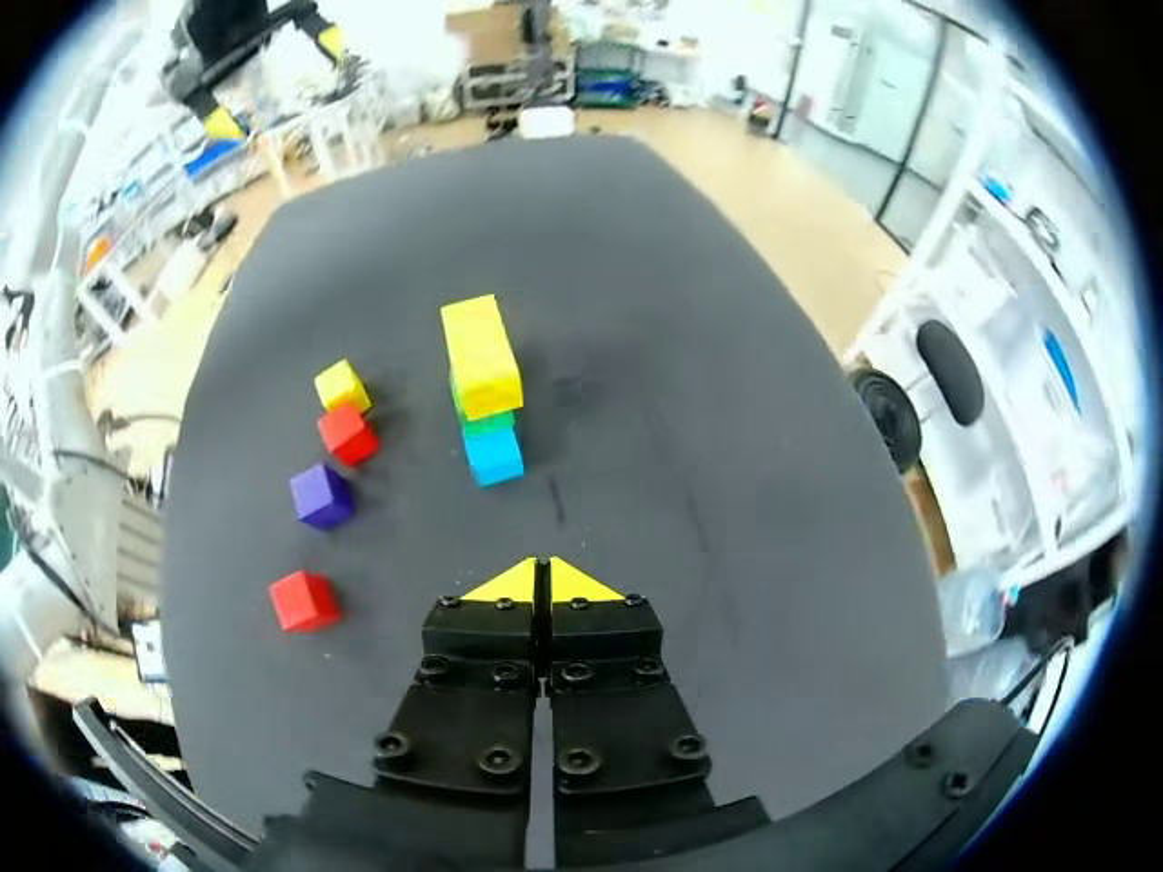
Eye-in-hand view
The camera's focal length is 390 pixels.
1. Turning the image 90 degrees clockwise, in which half would the purple cube @ (320, 491) land, top or bottom?
top
2. Which way, left or right, is the correct direction to pan the camera to centre the purple cube @ (320, 491)?
left
